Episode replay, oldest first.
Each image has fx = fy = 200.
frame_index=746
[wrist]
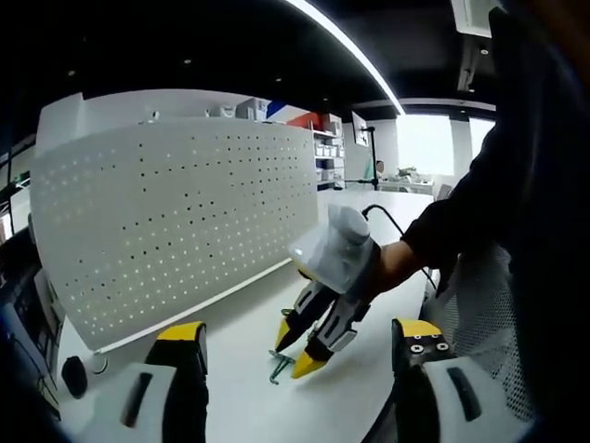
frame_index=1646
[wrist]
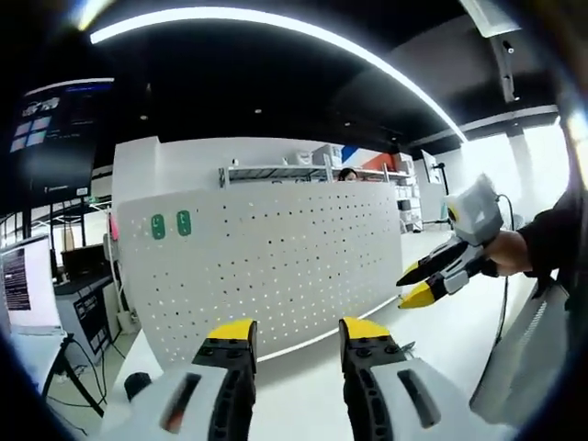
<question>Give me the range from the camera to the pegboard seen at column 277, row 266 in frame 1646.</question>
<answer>37.4cm</answer>
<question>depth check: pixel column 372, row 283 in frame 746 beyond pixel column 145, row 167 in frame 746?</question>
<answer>no</answer>
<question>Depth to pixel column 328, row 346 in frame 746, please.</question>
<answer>17.5cm</answer>
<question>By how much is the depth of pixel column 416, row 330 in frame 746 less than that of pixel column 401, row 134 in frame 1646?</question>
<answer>360.5cm</answer>
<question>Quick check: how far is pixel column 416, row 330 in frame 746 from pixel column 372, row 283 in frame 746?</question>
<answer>11.6cm</answer>
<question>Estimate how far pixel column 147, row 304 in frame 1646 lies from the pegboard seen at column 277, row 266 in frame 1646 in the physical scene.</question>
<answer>27.1cm</answer>
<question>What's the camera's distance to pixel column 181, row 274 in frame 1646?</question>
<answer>29.6cm</answer>
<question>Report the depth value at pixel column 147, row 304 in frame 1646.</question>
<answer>26.0cm</answer>
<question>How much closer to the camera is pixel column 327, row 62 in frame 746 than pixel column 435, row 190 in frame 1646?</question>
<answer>183.6cm</answer>
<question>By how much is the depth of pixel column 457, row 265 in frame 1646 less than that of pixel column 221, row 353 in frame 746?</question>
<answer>7.2cm</answer>
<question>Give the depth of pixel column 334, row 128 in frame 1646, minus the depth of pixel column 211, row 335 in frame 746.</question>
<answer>291.6cm</answer>
